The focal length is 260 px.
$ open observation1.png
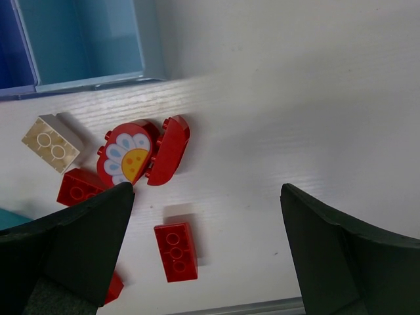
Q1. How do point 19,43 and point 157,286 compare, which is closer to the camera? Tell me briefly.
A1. Point 19,43 is closer to the camera.

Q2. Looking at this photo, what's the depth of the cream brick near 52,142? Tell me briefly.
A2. The cream brick near 52,142 sits about 23.1 cm away.

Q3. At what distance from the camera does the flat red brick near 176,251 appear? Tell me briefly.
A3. The flat red brick near 176,251 sits about 25.6 cm away.

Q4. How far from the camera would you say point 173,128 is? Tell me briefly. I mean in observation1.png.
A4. It's about 21.5 cm away.

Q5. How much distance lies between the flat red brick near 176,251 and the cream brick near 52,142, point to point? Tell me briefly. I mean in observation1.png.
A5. Just about 15.5 cm.

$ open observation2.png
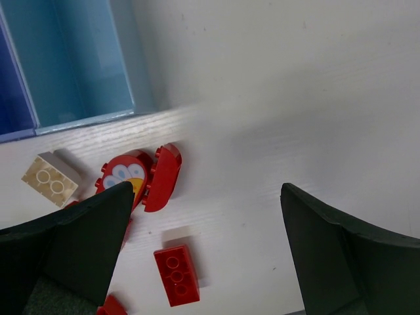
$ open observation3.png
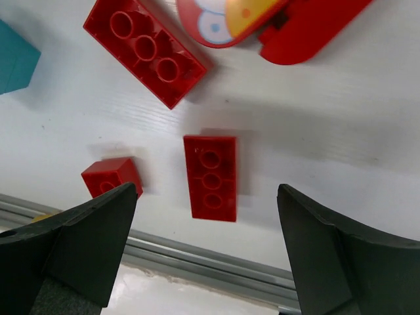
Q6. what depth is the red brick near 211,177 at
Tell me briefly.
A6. 17.1 cm or so.

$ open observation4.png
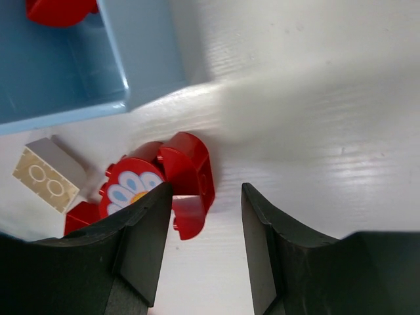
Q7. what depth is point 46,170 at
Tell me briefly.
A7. Depth: 17.7 cm.

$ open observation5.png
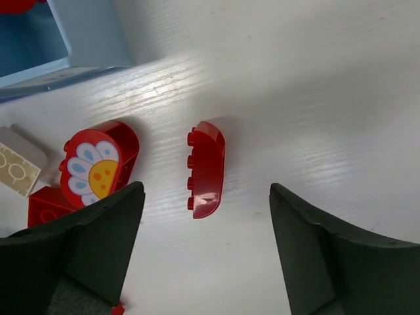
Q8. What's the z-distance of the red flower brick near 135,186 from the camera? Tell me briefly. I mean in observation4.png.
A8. The camera is 15.5 cm from the red flower brick near 135,186.

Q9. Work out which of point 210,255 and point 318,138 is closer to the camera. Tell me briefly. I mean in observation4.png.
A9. Point 318,138, by the look of it.

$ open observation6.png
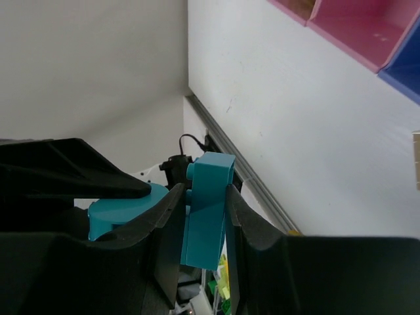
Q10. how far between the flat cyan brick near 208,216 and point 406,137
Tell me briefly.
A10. Somewhere around 19.0 cm.

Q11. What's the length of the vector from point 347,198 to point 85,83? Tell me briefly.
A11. About 66.3 cm, straight-line.

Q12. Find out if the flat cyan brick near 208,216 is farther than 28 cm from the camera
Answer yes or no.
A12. No.

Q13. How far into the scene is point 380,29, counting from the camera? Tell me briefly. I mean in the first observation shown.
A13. The depth is 21.9 cm.

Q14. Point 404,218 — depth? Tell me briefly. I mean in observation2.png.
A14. 27.1 cm from the camera.

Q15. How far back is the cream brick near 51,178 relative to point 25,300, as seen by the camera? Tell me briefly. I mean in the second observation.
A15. Depth difference is 17.2 cm.

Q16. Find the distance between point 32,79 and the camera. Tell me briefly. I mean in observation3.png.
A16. Approximately 18.1 cm.

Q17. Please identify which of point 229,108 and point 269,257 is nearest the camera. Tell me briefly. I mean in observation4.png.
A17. Point 269,257 is in front.

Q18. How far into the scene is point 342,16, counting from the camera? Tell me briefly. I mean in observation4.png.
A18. The depth is 13.0 cm.

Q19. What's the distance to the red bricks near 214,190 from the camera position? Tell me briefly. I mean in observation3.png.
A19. I'd say 17.2 cm.

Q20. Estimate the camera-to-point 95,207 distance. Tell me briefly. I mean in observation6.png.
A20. It's roughly 14.2 cm from the lens.

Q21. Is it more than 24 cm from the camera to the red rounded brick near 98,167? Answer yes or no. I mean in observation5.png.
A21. No.

